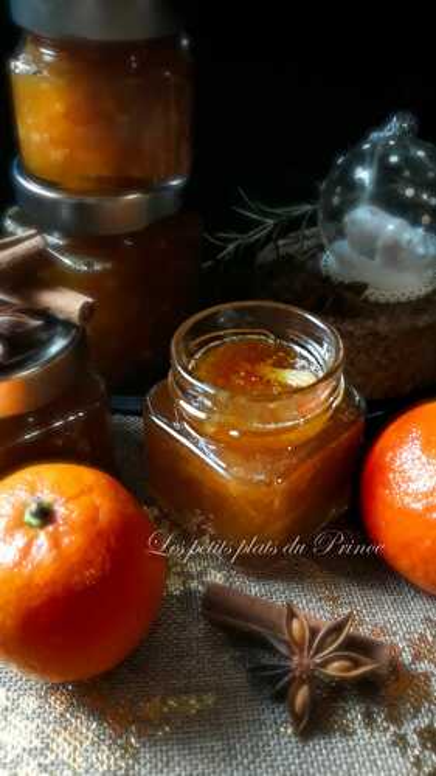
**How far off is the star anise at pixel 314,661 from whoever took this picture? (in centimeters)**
approximately 42.4 cm

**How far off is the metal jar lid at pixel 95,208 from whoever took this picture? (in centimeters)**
approximately 47.9 cm

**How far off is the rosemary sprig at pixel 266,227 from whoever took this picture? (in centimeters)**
approximately 54.5 cm

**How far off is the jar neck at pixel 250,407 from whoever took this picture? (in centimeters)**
approximately 44.1 cm

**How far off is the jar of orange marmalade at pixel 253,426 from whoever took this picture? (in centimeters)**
approximately 44.6 cm

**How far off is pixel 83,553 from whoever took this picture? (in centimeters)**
approximately 40.5 cm

